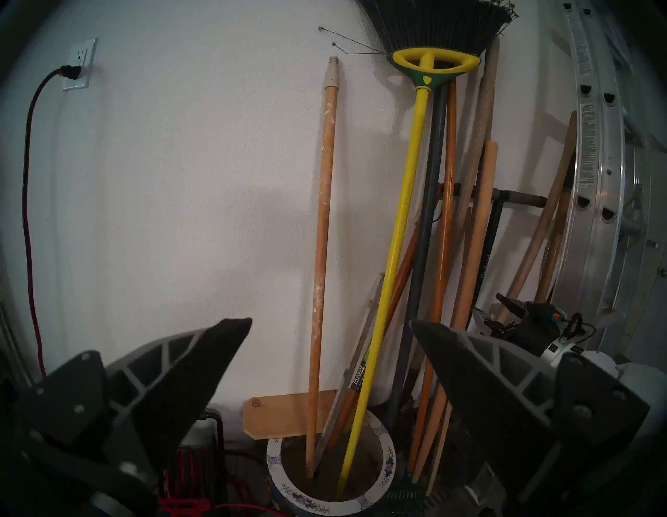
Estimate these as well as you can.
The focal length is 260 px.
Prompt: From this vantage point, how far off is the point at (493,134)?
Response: 25.4 in

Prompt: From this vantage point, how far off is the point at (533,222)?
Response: 31.9 in

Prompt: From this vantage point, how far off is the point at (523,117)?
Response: 25.7 in

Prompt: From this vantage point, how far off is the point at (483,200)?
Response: 23.0 in

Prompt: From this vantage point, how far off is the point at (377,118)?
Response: 21.9 in

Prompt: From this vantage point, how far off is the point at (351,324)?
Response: 29.5 in

